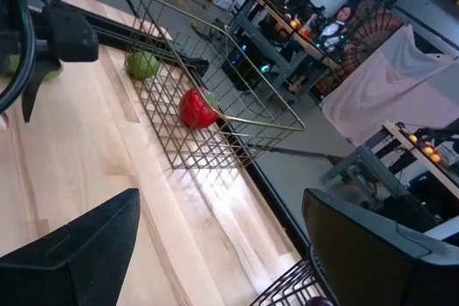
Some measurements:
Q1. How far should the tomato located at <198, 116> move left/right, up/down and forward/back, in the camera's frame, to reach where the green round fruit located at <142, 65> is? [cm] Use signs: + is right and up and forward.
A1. (-9.7, 9.3, 2.8)

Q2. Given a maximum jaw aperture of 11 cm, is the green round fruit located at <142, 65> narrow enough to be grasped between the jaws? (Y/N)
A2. Y

